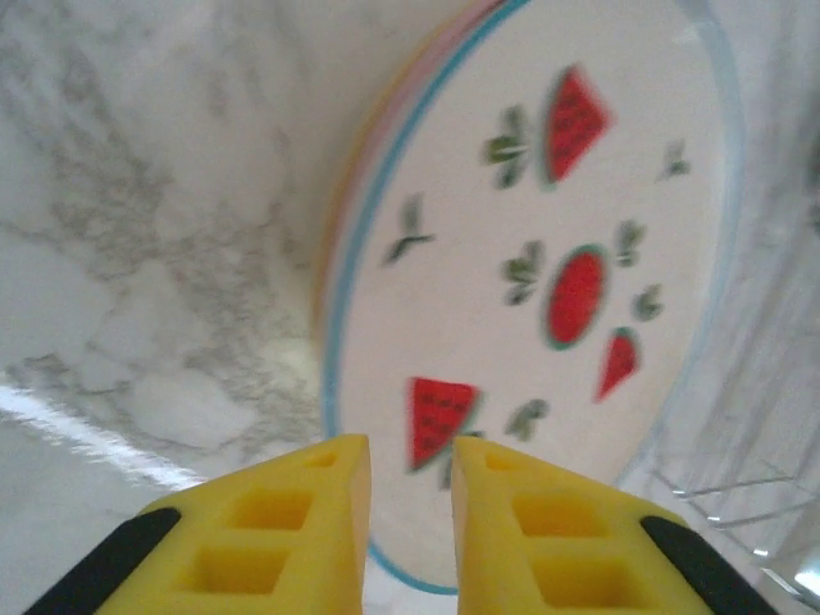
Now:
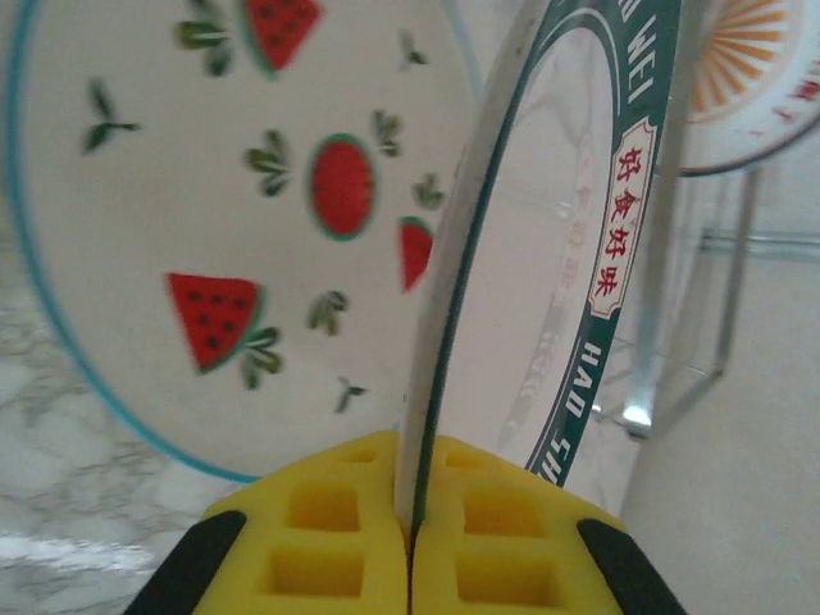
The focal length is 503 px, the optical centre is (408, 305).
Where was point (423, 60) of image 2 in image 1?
[684, 170]
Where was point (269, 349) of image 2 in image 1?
hidden
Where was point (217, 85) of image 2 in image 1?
[502, 197]
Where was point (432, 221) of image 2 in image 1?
[642, 332]
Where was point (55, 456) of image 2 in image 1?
hidden
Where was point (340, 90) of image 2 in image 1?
[601, 200]
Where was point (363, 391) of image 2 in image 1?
hidden
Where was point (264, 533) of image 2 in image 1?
on the gripper
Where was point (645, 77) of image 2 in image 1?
out of view
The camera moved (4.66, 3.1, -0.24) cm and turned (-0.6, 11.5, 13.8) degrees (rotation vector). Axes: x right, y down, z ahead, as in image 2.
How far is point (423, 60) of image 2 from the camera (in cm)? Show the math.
Match in image 1: (684, 170)
Lens distortion: small
Without the rotation = (684, 170) rotated by (0.6, -11.5, -13.8) degrees = (529, 129)
Shift in x = 529 - 423 = 106 px
Pixels from centre = 529 - 408 = 121 px
Depth = (focal length * move right - pixels from centre * move ahead) / shift = (503 * 4.66 - 121 * (-0.24)) / 106 = (2343.98 - (-29.04)) / 106 = 2373.02 / 106 = 22.4 cm
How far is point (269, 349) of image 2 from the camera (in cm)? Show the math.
Match in image 1: hidden, so can't triangulate
Estimated depth ~ 17.8 cm
